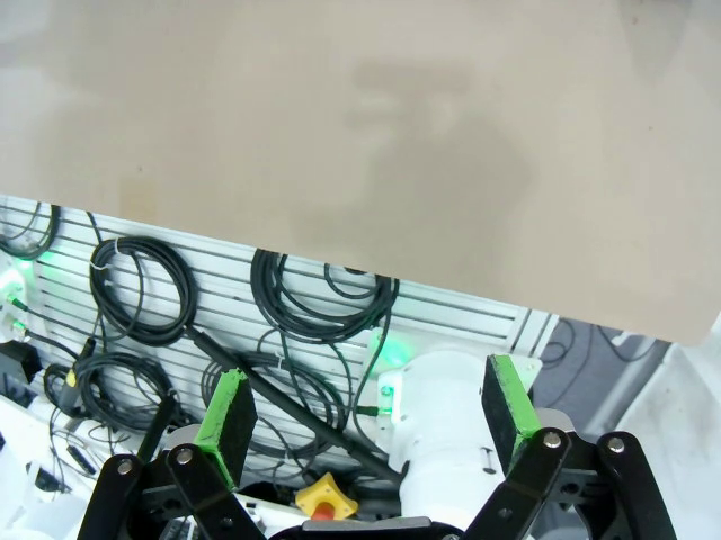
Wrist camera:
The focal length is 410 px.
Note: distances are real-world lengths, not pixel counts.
Report the point-to-point distance between the spot at (189, 127) and the spot at (542, 99). Roughly is fine.
27cm
Which sits in front relative to the camera, the spot at (34, 375) or the spot at (468, 153)?
The spot at (468, 153)
The spot at (189, 127) or the spot at (415, 25): which one is nearer the camera?
The spot at (415, 25)
How far into the scene is the spot at (542, 99), counting from the camera? Roughly is fine.
26cm
distance from camera to the spot at (593, 219)? Roughly is fine.
30cm
